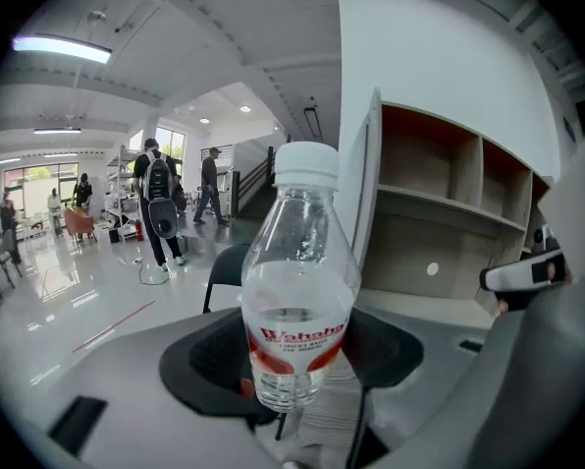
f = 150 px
Prompt: Looking at this photo, what's the depth of the spot at column 321, row 139? [cm]
Response: In camera coordinates, the spot at column 321, row 139 has a depth of 363.6 centimetres.

Prompt: Find a bottle. Give the pixel, then the depth in cm.
Response: column 294, row 303, 5.3 centimetres

Prompt: Would you say the spot at column 428, row 246 sits under 19 centimetres away from the camera?
Response: no

